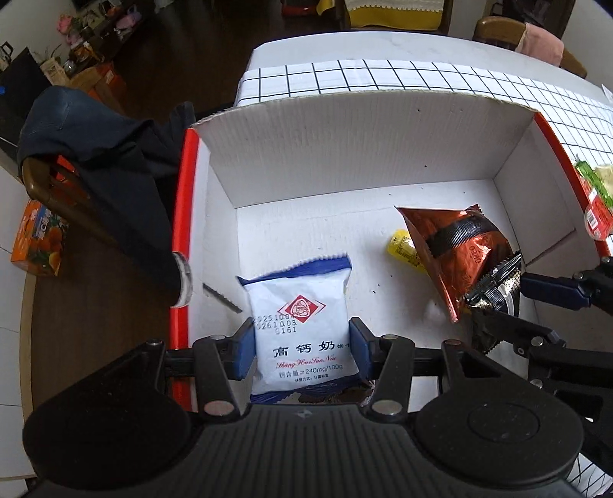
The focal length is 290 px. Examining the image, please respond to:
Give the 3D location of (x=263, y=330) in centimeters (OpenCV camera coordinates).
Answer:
(-2.0, 3.7, 13.9)

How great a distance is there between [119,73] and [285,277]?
2837 millimetres

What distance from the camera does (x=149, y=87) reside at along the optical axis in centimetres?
158.7

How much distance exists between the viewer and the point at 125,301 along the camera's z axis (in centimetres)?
103.5

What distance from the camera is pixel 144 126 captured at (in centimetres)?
54.4

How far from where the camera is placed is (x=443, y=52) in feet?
1.171

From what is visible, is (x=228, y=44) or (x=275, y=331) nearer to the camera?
(x=275, y=331)

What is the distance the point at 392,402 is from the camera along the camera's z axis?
6.2 centimetres

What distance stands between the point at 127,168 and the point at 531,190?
2.317 feet

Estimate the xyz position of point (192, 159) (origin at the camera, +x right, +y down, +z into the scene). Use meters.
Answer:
(-0.068, -0.059, 0.161)

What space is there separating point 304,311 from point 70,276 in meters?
1.536

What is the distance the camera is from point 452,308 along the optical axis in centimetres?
15.7

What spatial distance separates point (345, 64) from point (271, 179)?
256mm

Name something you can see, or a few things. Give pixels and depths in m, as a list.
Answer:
- white cardboard box (364,146): 0.208 m
- dark jacket (96,153): 0.464 m

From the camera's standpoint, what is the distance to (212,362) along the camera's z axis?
0.083 meters

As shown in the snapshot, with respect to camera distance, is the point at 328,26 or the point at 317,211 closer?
the point at 317,211

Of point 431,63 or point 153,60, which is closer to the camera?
point 431,63

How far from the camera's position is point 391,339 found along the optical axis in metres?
0.108
